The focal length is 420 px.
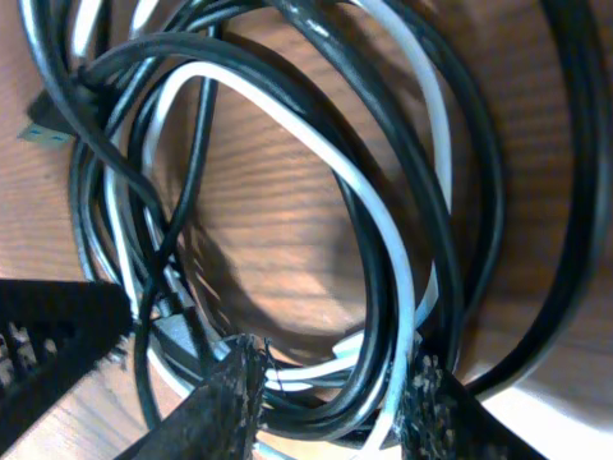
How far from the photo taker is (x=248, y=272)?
13.5 cm

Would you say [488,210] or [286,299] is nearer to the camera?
[488,210]

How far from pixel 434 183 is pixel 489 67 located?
0.024m

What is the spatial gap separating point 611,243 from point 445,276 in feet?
0.098

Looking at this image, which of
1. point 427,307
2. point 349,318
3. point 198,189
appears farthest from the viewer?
point 198,189

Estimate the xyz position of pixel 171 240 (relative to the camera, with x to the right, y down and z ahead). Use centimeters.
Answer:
(-4.5, 0.4, 14.0)

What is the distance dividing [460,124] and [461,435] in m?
0.057

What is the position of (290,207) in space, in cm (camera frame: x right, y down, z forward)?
(-0.4, -0.6, 11.6)

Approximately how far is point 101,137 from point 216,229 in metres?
0.044

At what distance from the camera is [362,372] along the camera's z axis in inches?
4.06

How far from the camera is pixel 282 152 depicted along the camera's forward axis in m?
0.112

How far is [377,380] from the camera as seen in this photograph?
0.334 ft

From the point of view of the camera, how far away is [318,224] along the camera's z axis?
112mm

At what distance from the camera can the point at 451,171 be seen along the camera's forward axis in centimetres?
8.6

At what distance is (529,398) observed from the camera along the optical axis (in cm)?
8.9

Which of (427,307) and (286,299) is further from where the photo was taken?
(286,299)

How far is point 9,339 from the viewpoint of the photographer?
0.096m

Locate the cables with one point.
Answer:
(395, 244)
